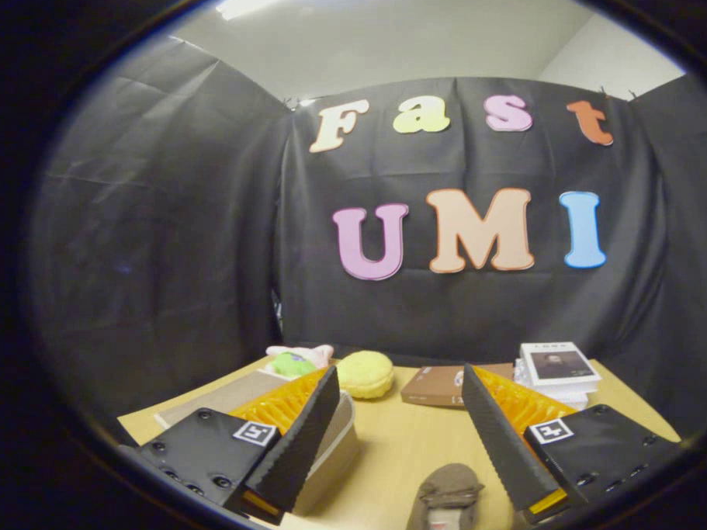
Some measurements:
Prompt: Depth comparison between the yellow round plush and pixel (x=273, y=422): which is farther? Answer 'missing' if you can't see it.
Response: The yellow round plush.

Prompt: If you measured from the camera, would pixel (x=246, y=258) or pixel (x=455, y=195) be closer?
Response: Pixel (x=455, y=195).

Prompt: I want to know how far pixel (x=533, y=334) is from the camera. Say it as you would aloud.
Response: Sixty-nine centimetres.

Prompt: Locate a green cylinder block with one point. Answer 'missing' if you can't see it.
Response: missing

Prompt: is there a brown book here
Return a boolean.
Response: True

